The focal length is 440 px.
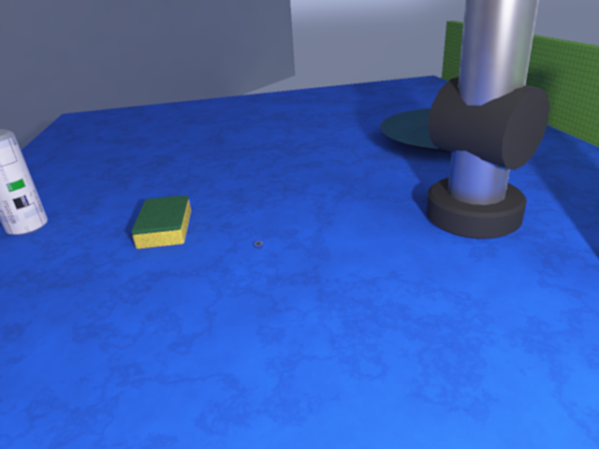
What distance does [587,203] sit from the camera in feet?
1.895

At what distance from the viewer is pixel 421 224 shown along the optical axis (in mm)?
557

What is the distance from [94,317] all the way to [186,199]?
0.213 meters

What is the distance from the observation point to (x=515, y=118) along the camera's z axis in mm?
448

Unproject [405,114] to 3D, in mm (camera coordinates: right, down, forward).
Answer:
(216, -224, 900)

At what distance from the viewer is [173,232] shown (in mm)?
543

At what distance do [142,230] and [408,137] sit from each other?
0.523m

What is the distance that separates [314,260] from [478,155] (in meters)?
0.217

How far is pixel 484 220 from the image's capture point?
503mm

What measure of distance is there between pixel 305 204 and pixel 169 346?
0.295 metres

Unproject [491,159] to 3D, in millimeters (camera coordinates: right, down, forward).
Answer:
(208, -70, 479)

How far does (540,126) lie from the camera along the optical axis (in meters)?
0.486

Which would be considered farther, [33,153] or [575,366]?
[33,153]

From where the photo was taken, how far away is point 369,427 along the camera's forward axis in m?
0.316

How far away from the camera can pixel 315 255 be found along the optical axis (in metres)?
0.512

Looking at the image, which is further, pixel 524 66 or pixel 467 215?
pixel 467 215

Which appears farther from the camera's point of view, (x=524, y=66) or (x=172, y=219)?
(x=172, y=219)
